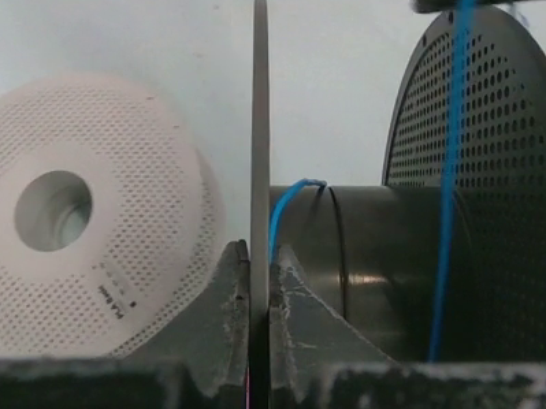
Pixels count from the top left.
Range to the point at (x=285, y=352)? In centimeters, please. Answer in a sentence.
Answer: It's about 7.9 centimeters away.
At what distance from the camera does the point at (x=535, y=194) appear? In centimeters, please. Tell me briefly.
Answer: Roughly 13.7 centimeters.
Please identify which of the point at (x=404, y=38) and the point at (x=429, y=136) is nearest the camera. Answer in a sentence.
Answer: That's the point at (x=429, y=136).
